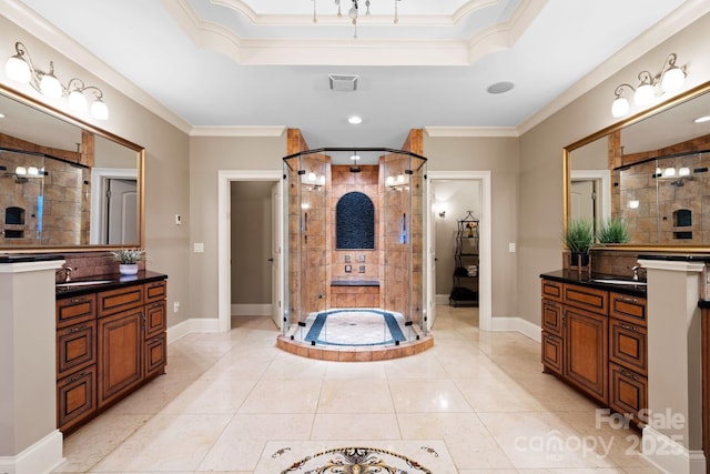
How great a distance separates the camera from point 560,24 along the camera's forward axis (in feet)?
8.02

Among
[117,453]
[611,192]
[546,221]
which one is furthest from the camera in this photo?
[546,221]

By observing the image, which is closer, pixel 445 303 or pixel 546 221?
pixel 546 221

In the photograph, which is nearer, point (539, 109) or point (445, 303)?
point (539, 109)

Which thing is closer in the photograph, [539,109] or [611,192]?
[611,192]

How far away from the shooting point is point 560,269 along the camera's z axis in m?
3.70

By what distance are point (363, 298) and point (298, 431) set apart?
11.4ft

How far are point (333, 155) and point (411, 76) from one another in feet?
8.00

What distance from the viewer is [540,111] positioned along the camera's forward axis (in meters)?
3.98

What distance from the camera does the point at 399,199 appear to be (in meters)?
4.32

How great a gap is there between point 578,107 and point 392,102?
1.85 metres

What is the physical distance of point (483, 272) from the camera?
4.60 meters

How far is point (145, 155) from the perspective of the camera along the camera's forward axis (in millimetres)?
3627

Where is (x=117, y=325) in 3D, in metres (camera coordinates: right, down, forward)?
(-1.68, 0.63, 2.44)

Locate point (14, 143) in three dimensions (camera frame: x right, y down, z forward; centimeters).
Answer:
(-224, -61, 227)

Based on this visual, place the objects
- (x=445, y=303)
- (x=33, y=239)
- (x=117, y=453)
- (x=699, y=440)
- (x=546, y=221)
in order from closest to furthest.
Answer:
(x=699, y=440)
(x=117, y=453)
(x=33, y=239)
(x=546, y=221)
(x=445, y=303)

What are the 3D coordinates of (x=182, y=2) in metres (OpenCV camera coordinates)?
(-1.22, -1.65, 2.43)

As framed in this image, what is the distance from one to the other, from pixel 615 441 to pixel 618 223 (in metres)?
1.67

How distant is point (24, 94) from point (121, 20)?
2.68ft

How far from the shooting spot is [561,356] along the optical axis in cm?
280

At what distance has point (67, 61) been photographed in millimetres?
2680

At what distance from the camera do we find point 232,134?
454 cm

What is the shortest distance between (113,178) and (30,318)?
1818 mm
